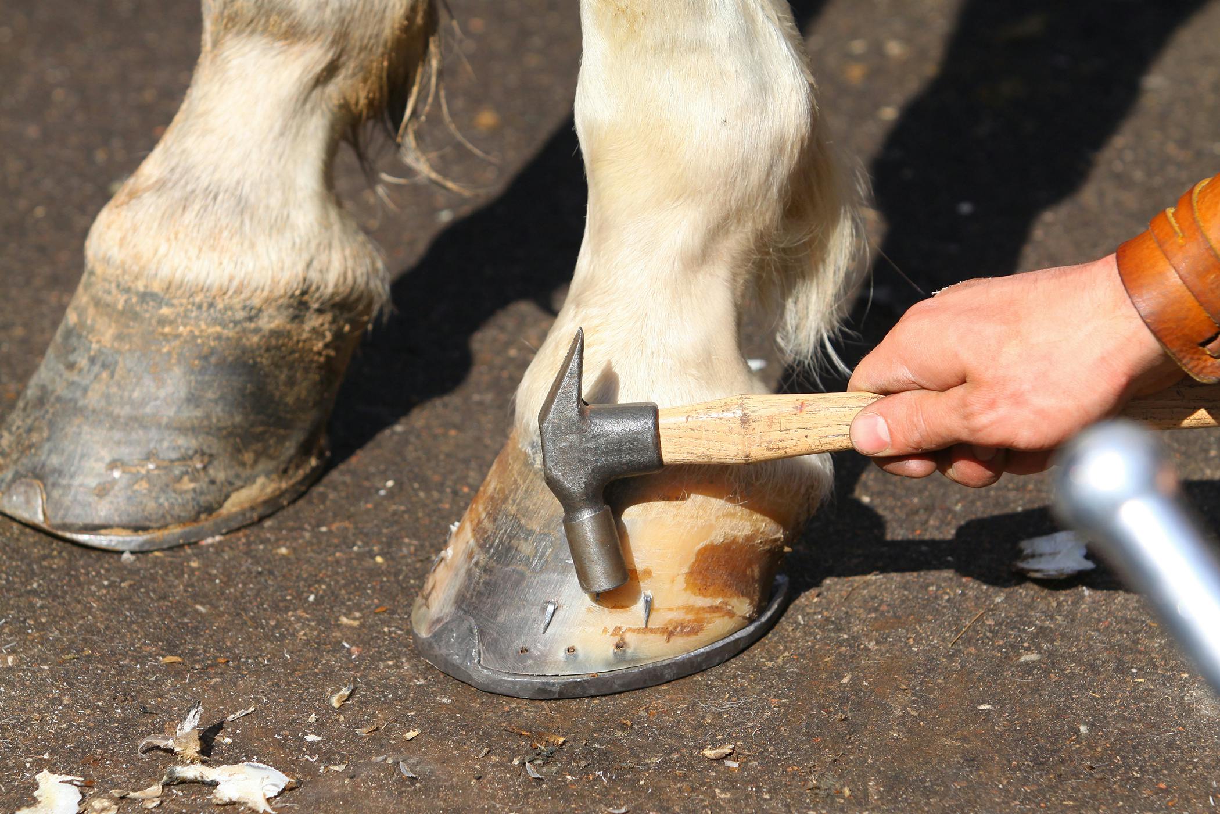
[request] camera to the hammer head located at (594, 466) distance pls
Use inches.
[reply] 28.2 inches
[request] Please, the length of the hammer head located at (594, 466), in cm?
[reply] 10.5 centimetres
